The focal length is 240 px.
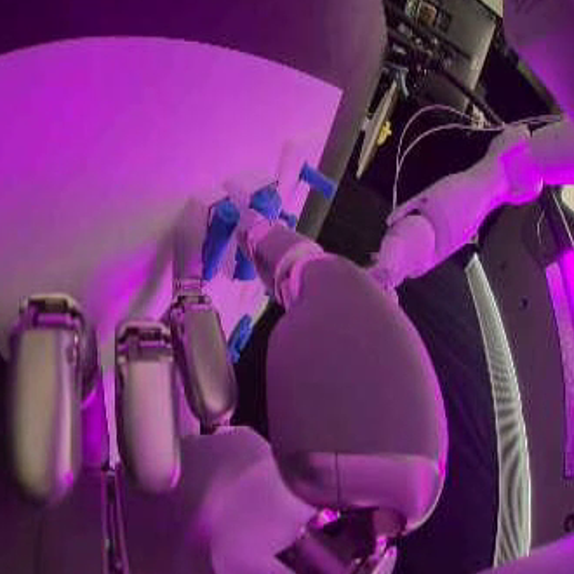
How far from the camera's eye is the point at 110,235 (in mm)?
82

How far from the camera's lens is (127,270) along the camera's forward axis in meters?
0.101

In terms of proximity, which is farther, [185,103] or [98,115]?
[185,103]

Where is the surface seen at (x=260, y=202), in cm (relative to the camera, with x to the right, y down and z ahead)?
(-1.7, -4.5, 15.3)

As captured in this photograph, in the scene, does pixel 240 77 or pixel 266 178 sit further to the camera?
pixel 266 178

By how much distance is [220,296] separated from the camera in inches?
9.00

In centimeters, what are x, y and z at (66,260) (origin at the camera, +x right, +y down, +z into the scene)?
(-8.6, -0.9, 6.5)

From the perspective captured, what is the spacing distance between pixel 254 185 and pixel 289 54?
0.288 feet

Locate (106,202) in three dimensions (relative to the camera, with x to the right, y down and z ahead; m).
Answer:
(-0.072, -0.029, 0.074)

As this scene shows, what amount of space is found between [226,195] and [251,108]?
5.1 cm

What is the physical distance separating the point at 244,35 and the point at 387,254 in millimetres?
377

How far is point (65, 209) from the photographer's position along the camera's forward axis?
57 mm

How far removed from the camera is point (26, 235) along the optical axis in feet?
0.148

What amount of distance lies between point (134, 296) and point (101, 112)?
0.273ft

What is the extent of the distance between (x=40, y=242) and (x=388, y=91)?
5.622 ft

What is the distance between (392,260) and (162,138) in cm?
40.3

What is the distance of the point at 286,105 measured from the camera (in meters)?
0.174

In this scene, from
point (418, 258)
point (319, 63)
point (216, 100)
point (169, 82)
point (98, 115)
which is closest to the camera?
point (98, 115)

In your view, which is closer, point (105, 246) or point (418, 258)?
point (105, 246)

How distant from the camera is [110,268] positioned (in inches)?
3.50

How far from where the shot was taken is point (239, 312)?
1.071 feet

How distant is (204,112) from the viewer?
102 millimetres

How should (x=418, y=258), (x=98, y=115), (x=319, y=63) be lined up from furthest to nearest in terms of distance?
1. (x=418, y=258)
2. (x=319, y=63)
3. (x=98, y=115)
